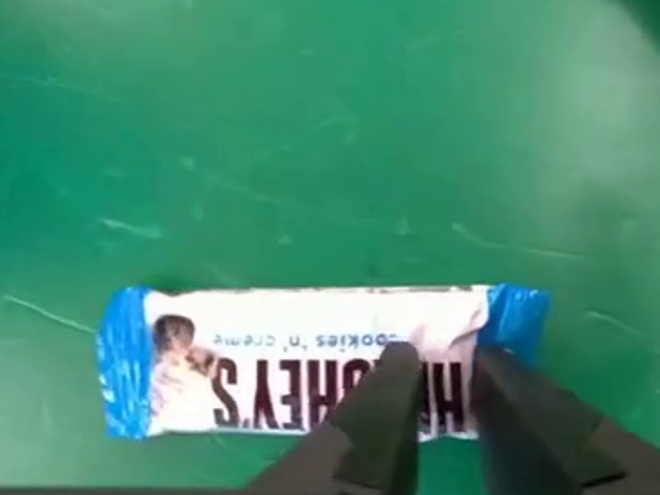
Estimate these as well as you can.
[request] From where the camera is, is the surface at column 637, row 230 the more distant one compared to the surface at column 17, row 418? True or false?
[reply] False
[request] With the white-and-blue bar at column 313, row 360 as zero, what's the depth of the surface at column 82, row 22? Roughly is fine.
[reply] 34 millimeters
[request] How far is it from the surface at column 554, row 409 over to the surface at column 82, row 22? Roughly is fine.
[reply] 136 millimeters
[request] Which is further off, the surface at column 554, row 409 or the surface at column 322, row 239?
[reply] The surface at column 322, row 239
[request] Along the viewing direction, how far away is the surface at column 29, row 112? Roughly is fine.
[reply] 149 millimeters
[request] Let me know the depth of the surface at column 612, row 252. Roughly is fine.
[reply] 105 millimeters
